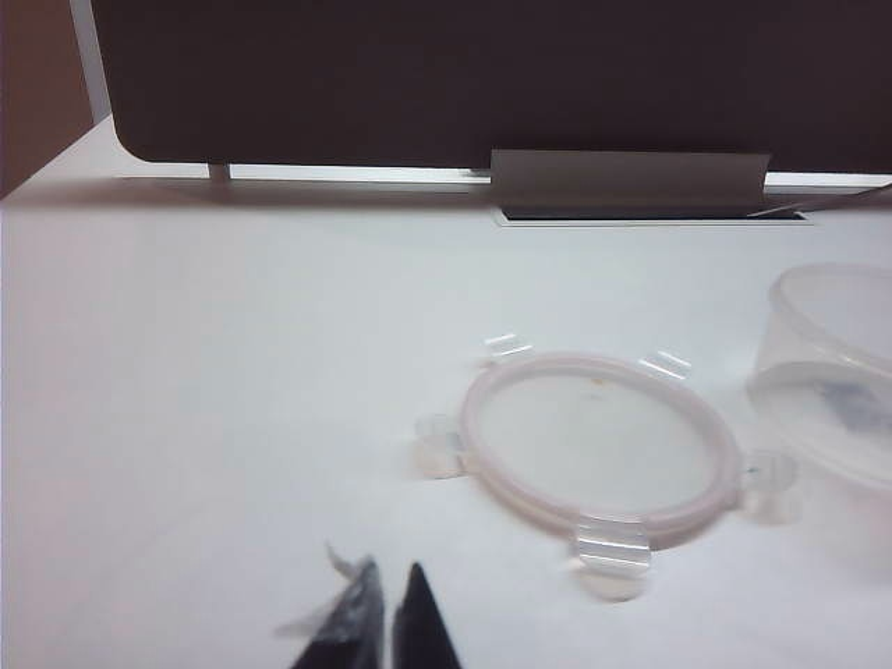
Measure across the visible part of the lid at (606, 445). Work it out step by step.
Actual size ≈ 15.9 cm
Endpoints: (461, 426), (740, 463)
Size in pixels = √((740 - 461)² + (463 - 426)²) = 281 px
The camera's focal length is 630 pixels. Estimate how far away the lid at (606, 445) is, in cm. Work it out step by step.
Distance from the camera = focal length × actual size / size in pixels = 630 × 15.9 / 281 = 35.6 cm
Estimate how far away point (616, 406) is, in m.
0.400
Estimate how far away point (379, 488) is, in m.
0.328
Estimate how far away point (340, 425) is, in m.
0.370
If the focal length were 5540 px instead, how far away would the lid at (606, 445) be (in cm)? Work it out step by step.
Distance from the camera = focal length × actual size / size in pixels = 5540 × 15.9 / 281 = 313.5 cm
